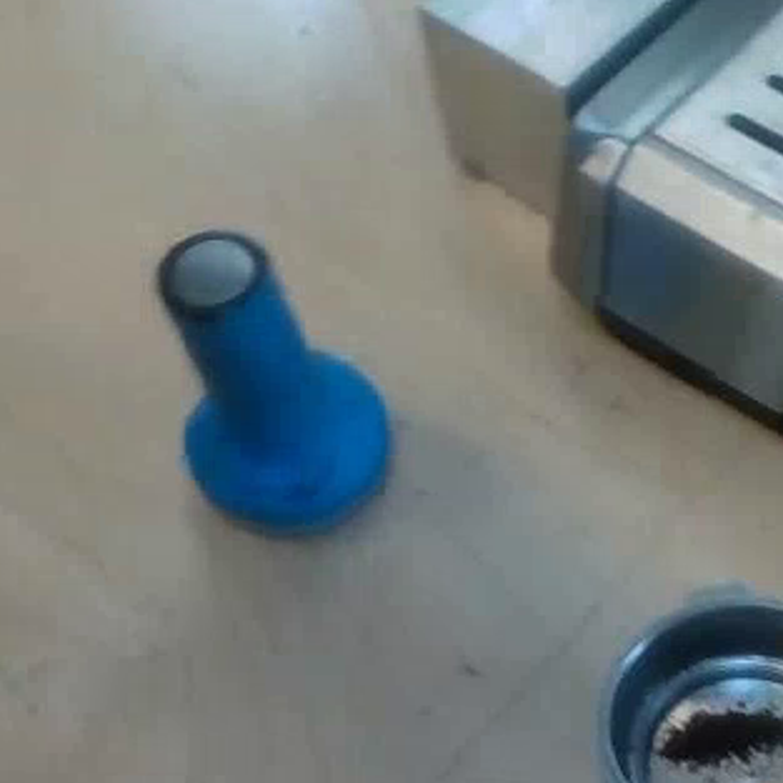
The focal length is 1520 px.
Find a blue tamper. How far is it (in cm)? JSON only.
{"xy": [266, 396], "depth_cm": 34.2}
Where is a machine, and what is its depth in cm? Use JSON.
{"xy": [521, 63], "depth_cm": 37.7}
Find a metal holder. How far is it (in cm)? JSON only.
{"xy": [751, 751], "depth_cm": 31.4}
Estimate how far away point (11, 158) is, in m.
0.45
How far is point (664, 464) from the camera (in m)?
0.38
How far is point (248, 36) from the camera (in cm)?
47.0
